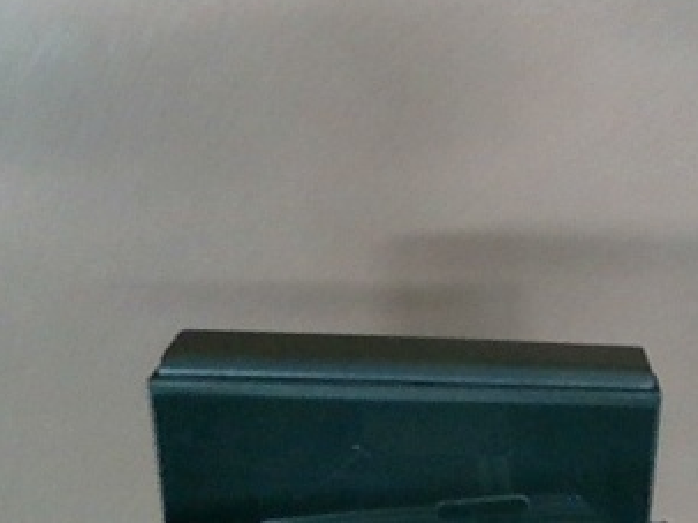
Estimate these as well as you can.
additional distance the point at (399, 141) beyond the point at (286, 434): 5.2cm
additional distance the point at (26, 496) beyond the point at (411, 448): 9.6cm
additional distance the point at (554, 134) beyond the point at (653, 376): 5.3cm
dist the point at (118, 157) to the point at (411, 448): 9.7cm
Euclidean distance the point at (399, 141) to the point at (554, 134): 3.1cm
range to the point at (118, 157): 18.8cm
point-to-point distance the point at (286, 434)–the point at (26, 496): 11.9cm
